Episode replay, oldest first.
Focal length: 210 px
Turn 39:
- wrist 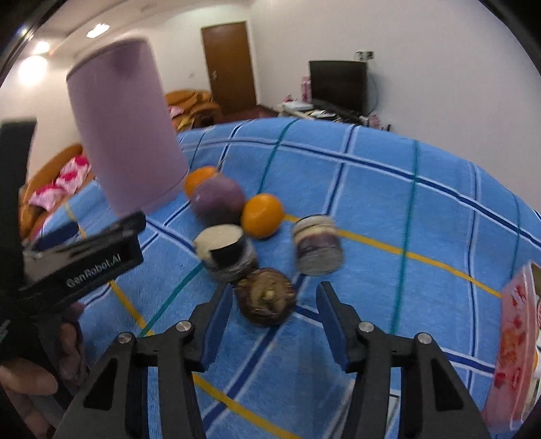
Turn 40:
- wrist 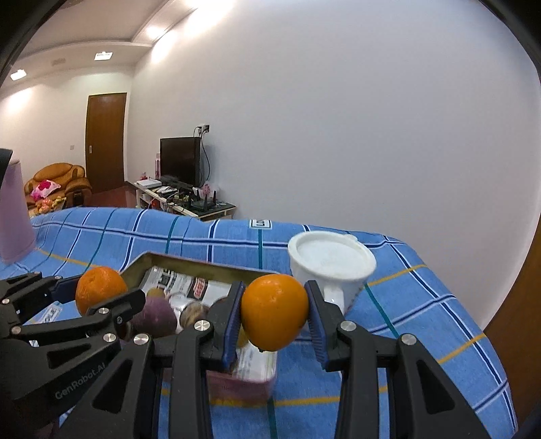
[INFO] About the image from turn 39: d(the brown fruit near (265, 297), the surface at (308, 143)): 17.5 cm
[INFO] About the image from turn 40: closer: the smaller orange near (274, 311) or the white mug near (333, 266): the smaller orange
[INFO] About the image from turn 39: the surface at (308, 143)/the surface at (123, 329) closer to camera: the surface at (123, 329)
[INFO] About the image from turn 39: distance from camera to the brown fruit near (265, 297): 12.2 cm
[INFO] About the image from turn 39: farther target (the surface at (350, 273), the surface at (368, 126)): the surface at (368, 126)
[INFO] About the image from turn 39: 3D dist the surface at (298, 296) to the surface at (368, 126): 146.2 cm
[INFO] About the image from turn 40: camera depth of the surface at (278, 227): 34.5 cm
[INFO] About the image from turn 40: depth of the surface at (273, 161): 132.2 cm
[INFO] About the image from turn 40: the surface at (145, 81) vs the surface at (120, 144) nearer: the surface at (145, 81)
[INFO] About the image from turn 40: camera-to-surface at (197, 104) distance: 163.2 cm
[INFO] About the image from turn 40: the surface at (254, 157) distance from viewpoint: 140.7 cm
